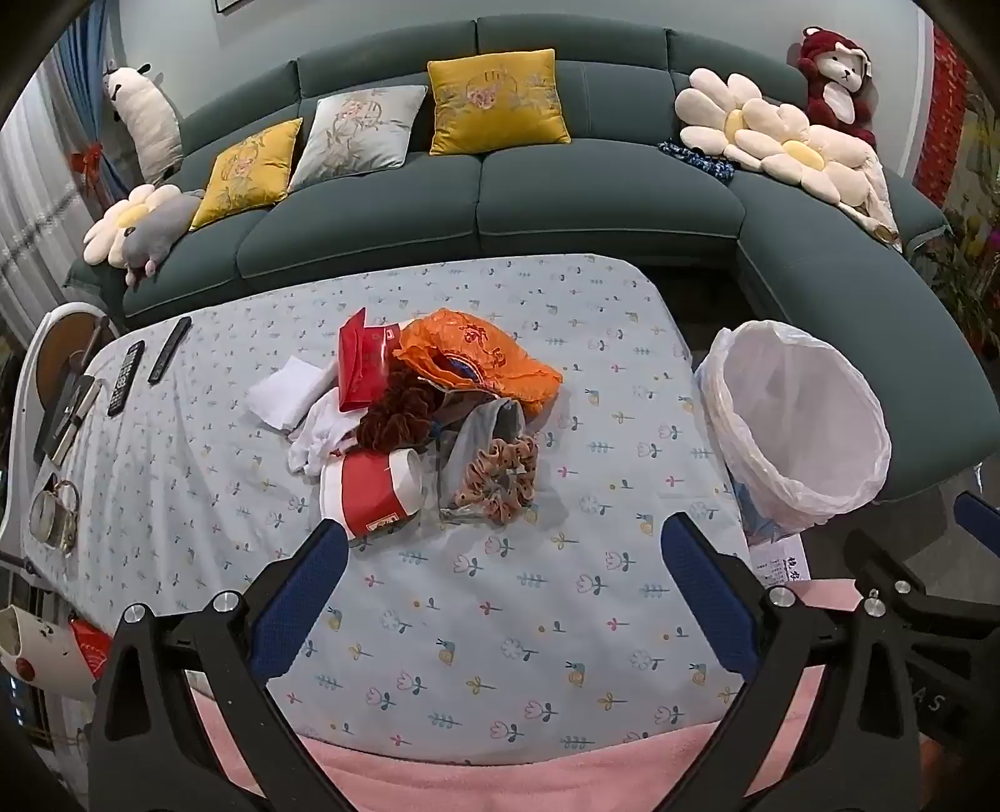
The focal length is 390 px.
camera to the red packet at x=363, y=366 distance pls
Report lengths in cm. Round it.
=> Approximately 35 centimeters.
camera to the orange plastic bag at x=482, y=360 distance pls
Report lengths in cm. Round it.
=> Approximately 34 centimeters.
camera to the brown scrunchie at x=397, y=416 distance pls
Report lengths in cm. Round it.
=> Approximately 31 centimeters.
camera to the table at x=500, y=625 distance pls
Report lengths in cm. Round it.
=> Approximately 25 centimeters.
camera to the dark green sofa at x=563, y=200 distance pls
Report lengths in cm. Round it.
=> Approximately 79 centimeters.
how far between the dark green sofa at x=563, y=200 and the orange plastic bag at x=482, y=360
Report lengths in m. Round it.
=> Around 0.65 meters, point to point.
